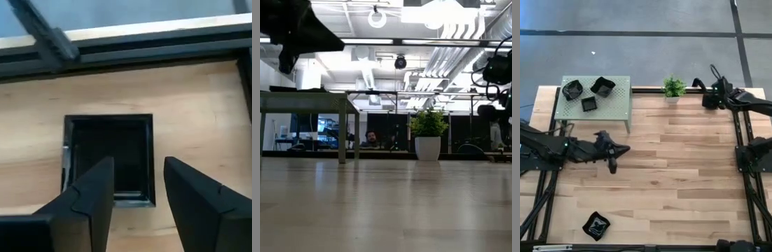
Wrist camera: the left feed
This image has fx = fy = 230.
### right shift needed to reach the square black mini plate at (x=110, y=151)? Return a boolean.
false

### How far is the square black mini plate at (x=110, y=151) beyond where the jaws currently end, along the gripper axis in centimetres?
5.1 centimetres

